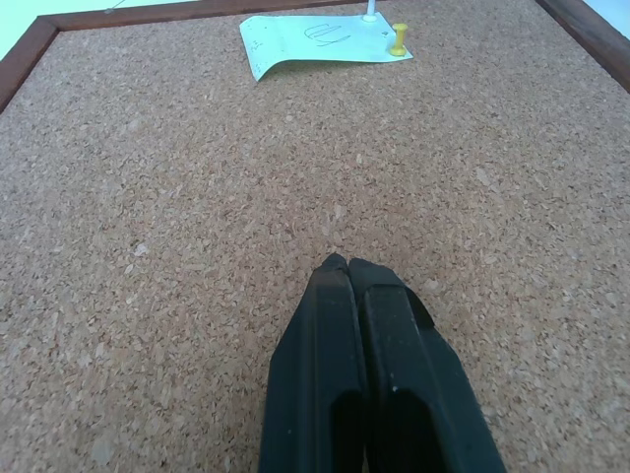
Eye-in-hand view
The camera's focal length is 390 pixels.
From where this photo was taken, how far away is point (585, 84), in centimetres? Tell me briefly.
The depth of point (585, 84) is 15.2 cm.
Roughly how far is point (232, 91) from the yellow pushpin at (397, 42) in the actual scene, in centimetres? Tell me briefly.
The Euclidean distance from point (232, 91) to the yellow pushpin at (397, 42) measures 7.6 cm.
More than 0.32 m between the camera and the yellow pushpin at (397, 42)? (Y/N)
N
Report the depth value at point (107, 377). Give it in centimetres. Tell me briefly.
From the lens, point (107, 377) is about 9.2 cm away.
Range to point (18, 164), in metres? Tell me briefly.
Point (18, 164) appears at a camera distance of 0.143 m.
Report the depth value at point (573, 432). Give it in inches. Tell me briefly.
Relative to the camera, point (573, 432) sits at a depth of 3.1 in.
